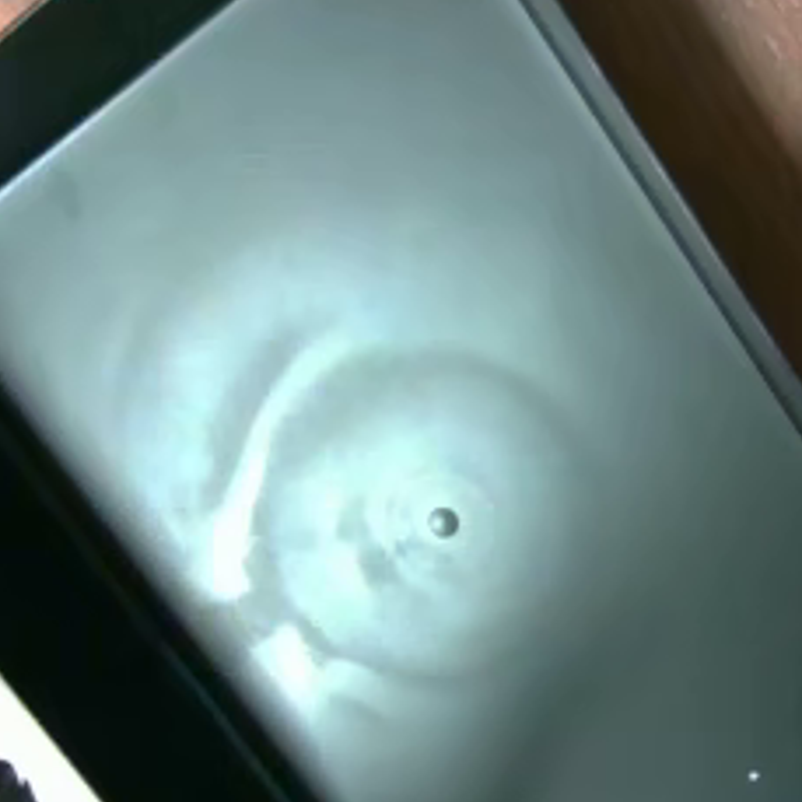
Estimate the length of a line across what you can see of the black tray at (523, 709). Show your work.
Physical span ≈ 18.6 cm
Opposite edges: (65, 746), (745, 308)
Span in the image = √((745 − 65)² + (746 − 308)²) = 809 px
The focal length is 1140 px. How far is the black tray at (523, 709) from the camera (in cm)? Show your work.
Depth = focal length × physical span ÷ span in the image = 1140 × 18.6 ÷ 809 = 26.2 cm
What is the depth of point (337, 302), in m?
0.265
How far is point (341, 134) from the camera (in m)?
0.254
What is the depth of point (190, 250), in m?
0.266
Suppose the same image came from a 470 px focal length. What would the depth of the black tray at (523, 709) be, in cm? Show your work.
Depth = focal length × physical span ÷ span in the image = 470 × 18.6 ÷ 809 = 10.8 cm
